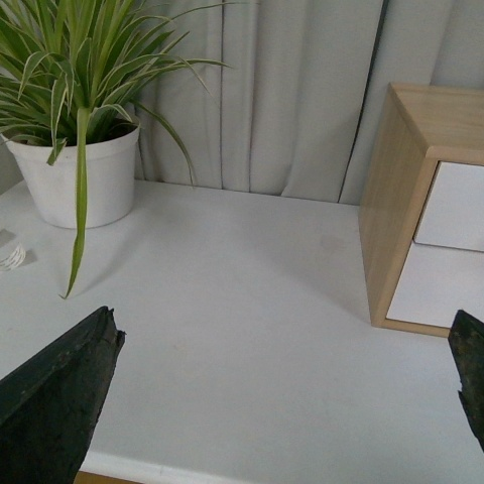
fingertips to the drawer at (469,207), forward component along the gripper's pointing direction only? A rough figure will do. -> 10 inches
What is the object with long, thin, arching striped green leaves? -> A potted spider plant
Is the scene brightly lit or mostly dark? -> The scene is brightly lit, with soft, fairly even light.
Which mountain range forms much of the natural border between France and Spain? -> The Pyrenees form much of the border between France and Spain.
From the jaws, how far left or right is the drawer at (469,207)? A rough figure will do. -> 7 inches to the right
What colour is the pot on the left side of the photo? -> The pot is white.
